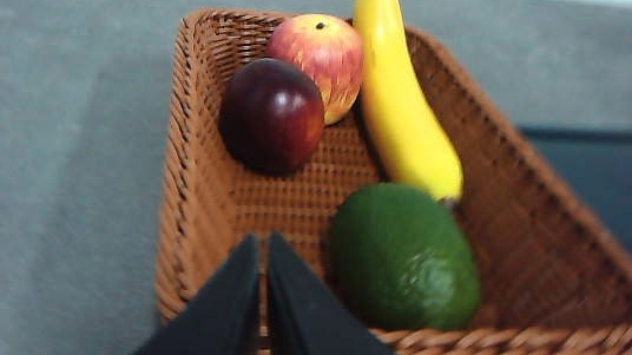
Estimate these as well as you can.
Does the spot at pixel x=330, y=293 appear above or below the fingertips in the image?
below

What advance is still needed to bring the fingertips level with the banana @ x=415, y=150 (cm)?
18.0 centimetres

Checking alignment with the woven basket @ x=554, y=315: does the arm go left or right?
right

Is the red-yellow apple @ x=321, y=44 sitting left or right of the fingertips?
right

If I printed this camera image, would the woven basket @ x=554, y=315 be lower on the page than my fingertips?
yes

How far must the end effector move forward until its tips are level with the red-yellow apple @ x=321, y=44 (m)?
0.236 metres

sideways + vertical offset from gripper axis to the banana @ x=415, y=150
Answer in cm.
8.7 centimetres right and 5.4 centimetres down

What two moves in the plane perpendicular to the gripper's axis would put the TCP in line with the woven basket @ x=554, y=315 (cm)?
12.7 centimetres right and 9.2 centimetres down

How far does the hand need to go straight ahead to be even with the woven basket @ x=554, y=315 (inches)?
3.4 inches

